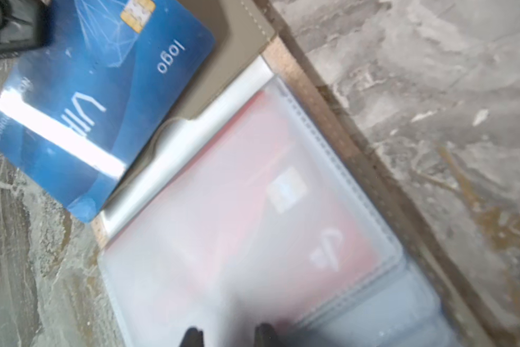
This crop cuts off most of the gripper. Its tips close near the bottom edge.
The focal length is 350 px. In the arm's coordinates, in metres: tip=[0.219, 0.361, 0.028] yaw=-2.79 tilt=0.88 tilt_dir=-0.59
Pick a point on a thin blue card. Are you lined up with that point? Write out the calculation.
Thin blue card: at (89, 94)
Spot straight below the gripper: (243, 337)
Error right in the picture ≈ -0.049 m
Error up in the picture ≈ 0.071 m
Picture right, in the arm's axes = (cos(yaw), sin(yaw)) = (cos(-2.79), sin(-2.79)) = (-0.939, -0.344)
Picture up, in the arm's axes = (-sin(yaw), cos(yaw)) = (0.344, -0.939)
Move = error right × picture right + error up × picture up = -0.049 × (-0.939, -0.344) + 0.071 × (0.344, -0.939) = (0.070, -0.050) m
Goal = tip + move = (0.219, 0.361) + (0.070, -0.050) = (0.289, 0.311) m
Length of the move = √(0.070² + (-0.050)²) = 0.086 m
Lined up (within 0.02 m)? 0.086 ≥ 0.02, so no
